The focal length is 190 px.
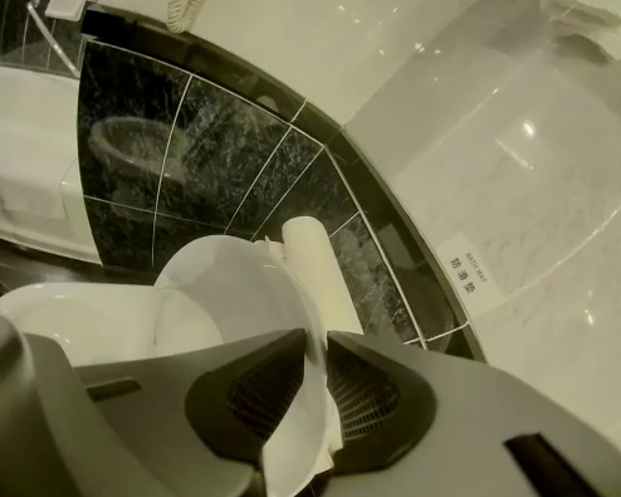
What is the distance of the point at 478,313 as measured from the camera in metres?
0.175

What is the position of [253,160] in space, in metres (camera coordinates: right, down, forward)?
(-0.141, -0.214, 0.428)

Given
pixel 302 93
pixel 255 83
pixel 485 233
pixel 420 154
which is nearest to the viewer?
pixel 485 233

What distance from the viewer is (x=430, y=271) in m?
0.228

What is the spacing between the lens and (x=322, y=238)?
0.341 metres

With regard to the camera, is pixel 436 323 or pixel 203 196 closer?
pixel 436 323

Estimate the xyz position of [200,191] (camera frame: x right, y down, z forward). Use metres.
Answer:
(-0.298, -0.149, 0.461)

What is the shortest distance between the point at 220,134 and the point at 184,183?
0.556 ft

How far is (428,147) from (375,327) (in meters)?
0.294

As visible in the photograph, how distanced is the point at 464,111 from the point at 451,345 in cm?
33.0

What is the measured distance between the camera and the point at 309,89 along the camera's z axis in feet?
1.025

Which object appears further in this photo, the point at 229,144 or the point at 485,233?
the point at 229,144

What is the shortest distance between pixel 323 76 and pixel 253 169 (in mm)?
271

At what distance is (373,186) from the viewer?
0.318m

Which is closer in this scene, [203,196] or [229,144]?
[229,144]

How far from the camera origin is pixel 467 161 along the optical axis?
0.198m

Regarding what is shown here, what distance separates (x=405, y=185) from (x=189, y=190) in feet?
1.667

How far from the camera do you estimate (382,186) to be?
0.303m

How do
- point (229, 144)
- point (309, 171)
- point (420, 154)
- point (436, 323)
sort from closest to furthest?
point (436, 323), point (420, 154), point (229, 144), point (309, 171)

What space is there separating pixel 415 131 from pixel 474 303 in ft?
0.904

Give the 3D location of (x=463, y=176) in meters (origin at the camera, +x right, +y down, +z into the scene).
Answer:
(0.205, -0.094, 0.202)

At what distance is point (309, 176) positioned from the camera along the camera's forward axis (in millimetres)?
475

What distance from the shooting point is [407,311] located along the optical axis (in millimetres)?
245
